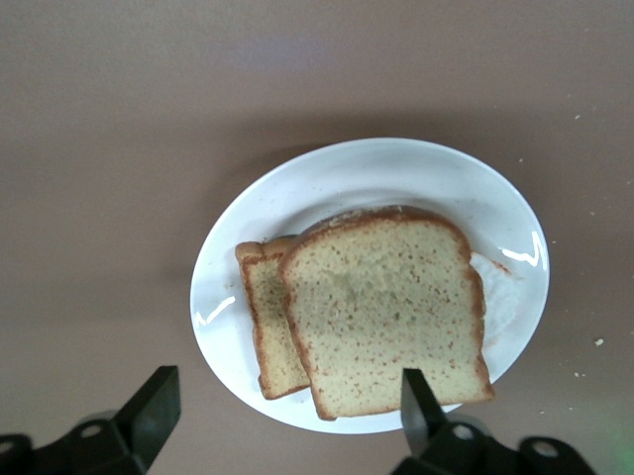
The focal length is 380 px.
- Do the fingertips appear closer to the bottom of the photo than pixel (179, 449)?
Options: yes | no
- no
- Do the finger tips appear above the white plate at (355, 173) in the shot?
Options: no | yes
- no
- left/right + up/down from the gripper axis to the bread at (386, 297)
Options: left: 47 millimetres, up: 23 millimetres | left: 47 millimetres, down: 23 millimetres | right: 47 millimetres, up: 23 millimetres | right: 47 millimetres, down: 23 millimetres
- right: 47 millimetres, up: 23 millimetres
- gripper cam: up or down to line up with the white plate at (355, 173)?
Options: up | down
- up
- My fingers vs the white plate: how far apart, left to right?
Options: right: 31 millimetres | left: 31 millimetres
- right: 31 millimetres
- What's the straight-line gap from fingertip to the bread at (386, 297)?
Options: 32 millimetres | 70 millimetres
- 70 millimetres
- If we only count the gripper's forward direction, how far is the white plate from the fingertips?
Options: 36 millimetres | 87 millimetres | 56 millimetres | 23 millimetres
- 56 millimetres
